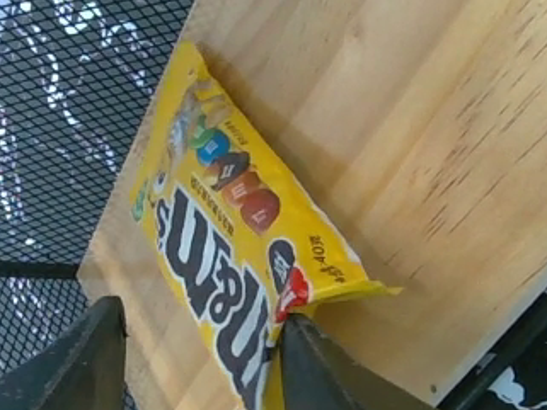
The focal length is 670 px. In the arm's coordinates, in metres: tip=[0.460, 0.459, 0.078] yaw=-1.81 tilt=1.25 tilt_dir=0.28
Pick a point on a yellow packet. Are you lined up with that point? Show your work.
Yellow packet: at (249, 250)
Spot straight below the gripper: (256, 330)
Error right in the picture ~ -0.004 m
Error up in the picture ~ 0.019 m
Picture right, in the arm's axes = (cos(yaw), sin(yaw)) = (cos(-1.81), sin(-1.81)) = (-0.237, -0.972)
Picture up, in the arm's axes = (-sin(yaw), cos(yaw)) = (0.972, -0.237)
Move = error right * picture right + error up * picture up = -0.004 * (-0.237, -0.972) + 0.019 * (0.972, -0.237) = (0.019, -0.001) m
Goal = tip + move = (0.460, 0.459) + (0.019, -0.001) = (0.479, 0.458) m
Distance to move = sqrt(0.019**2 + (-0.001)**2) = 0.019 m
Lined up (within 0.02 m)? 0.019 < 0.02, so yes
